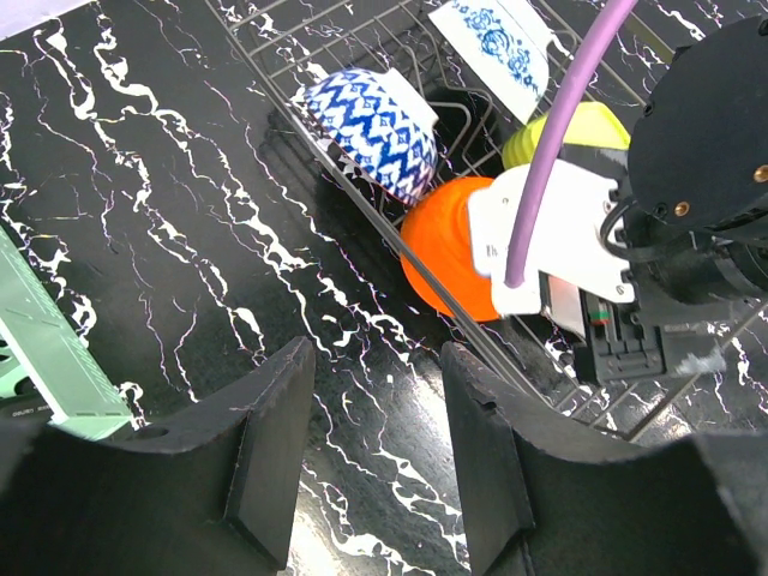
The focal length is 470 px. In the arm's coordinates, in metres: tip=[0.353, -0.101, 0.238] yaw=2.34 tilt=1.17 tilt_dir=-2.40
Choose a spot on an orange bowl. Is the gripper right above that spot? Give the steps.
Orange bowl: at (436, 228)
Spot straight below the gripper: (356, 401)
Gap right in the image ≈ 0.048 m
Gap up in the image ≈ 0.113 m
Image right, in the arm's axes = (cos(yaw), sin(yaw)) = (cos(2.34), sin(2.34)) = (-0.696, 0.718)
Image up, in the arm's axes = (-sin(yaw), cos(yaw)) = (-0.718, -0.696)
Move = gap right × image right + gap up × image up = 0.048 × (-0.696, 0.718) + 0.113 × (-0.718, -0.696) = (-0.115, -0.044) m
Goal = tip + move = (0.353, -0.101) + (-0.115, -0.044) = (0.238, -0.145) m
Length of the move = √((-0.115)² + (-0.044)²) = 0.123 m
Lined up (within 0.02 m)? 0.123 ≥ 0.02, so no
